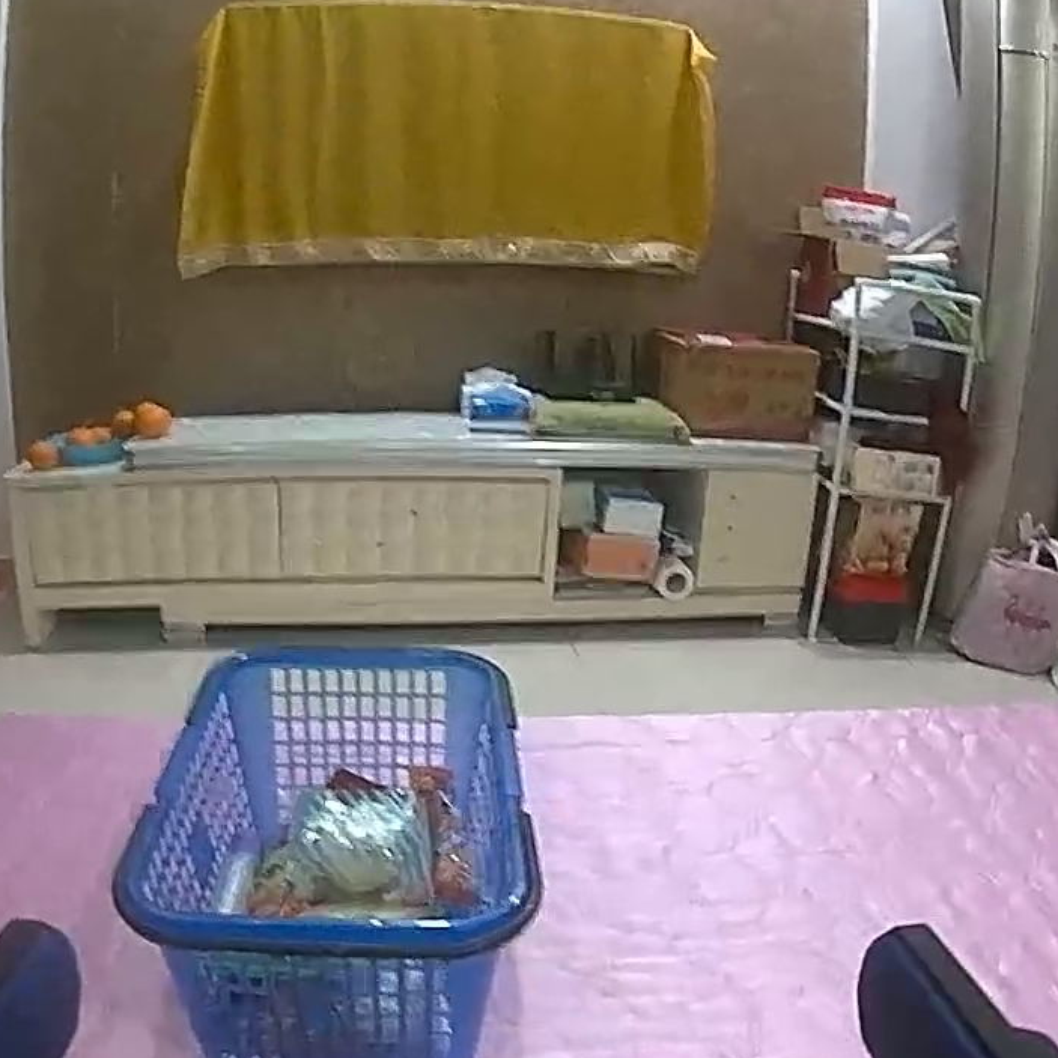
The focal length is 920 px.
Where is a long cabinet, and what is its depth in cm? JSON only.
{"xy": [404, 527], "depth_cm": 179.4}
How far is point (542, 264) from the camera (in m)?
1.869
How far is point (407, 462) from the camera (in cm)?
172.8
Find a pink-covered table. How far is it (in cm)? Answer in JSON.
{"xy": [826, 1000], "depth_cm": 46.1}
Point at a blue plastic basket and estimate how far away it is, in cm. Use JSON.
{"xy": [330, 971], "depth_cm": 35.1}
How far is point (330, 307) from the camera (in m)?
1.912
